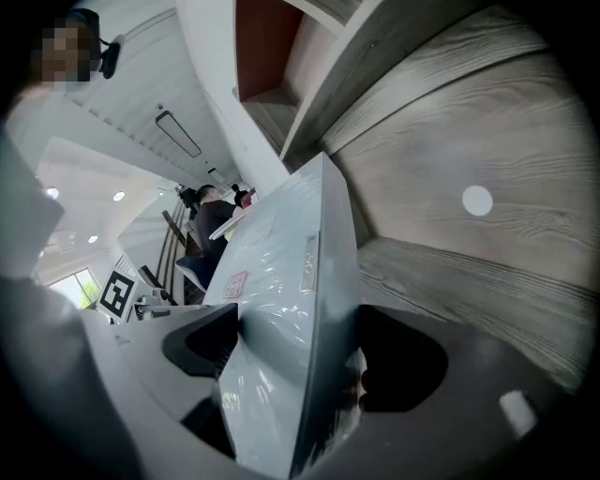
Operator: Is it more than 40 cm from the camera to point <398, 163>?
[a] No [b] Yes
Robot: [a]
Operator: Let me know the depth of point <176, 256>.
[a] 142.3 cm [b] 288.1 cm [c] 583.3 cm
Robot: [b]
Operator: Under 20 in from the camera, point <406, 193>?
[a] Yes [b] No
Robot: [a]
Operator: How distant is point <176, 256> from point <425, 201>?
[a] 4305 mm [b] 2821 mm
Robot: [a]
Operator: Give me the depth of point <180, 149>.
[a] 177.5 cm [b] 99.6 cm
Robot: [a]
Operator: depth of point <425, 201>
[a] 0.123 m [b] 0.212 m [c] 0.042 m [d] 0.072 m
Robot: [b]
